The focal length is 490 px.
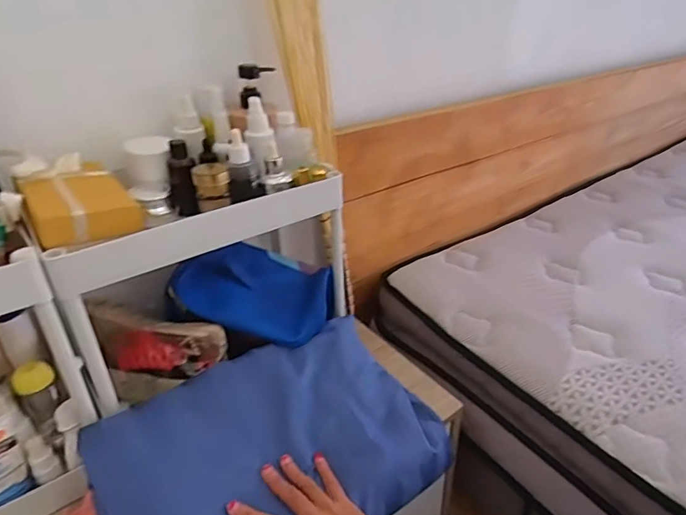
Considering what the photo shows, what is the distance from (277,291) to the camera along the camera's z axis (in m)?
0.72

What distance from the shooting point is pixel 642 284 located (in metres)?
0.90

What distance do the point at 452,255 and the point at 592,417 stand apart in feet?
1.44

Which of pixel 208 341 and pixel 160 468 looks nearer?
pixel 160 468

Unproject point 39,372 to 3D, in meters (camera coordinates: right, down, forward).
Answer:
(-0.332, 0.126, 0.591)

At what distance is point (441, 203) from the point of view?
100.0cm

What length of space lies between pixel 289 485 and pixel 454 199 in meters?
0.67

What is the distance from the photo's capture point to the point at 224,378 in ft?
2.06

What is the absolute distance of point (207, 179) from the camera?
616 millimetres

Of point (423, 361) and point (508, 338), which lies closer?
point (508, 338)

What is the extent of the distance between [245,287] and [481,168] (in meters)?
0.59

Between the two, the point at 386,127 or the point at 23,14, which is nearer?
the point at 23,14

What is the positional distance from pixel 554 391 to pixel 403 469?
0.849ft

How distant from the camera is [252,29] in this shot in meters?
0.68

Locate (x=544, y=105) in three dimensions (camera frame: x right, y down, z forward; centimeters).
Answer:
(46.2, -34.9, 107.1)

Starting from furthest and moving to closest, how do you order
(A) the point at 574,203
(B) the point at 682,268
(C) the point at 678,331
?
(A) the point at 574,203
(B) the point at 682,268
(C) the point at 678,331

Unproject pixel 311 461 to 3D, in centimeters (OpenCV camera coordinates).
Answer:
(-3.4, 23.6, 58.2)

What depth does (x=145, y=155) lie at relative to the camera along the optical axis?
630mm

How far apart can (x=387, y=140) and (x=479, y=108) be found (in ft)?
0.76

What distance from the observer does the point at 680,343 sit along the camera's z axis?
73.1 centimetres

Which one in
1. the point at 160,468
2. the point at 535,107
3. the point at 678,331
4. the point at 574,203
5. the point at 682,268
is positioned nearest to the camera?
the point at 160,468

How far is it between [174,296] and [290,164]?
0.24 m

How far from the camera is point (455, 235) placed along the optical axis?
105.4cm
